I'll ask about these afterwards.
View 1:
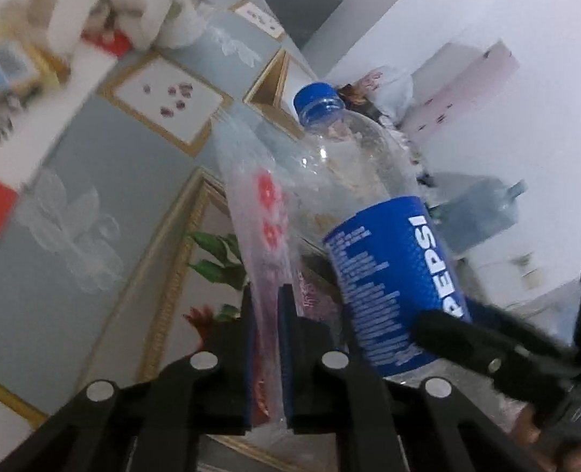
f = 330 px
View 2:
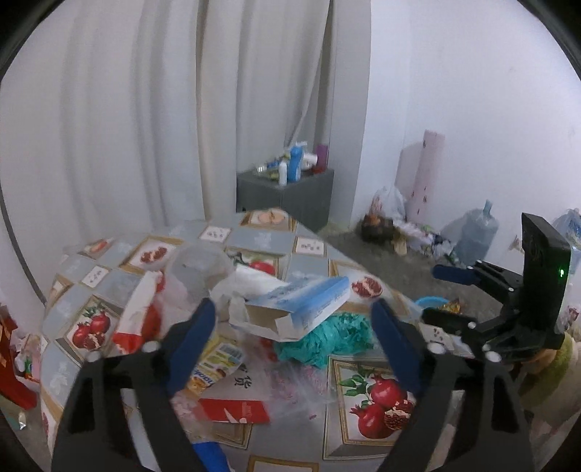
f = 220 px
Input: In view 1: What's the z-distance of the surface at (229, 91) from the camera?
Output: It's about 21.1 cm away.
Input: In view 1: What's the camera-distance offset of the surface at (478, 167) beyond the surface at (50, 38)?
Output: About 125.3 cm further away.
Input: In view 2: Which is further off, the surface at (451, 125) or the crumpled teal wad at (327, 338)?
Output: The surface at (451, 125) is deeper.
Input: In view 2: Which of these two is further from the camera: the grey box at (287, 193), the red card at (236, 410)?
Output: I'd go with the grey box.
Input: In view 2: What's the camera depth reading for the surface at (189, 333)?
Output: Estimated at 8.4 cm.
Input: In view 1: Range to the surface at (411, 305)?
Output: Looks like 13.7 cm.
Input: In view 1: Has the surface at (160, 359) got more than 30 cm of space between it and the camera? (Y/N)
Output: N
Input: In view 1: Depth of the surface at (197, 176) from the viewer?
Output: Maybe 16.4 cm.
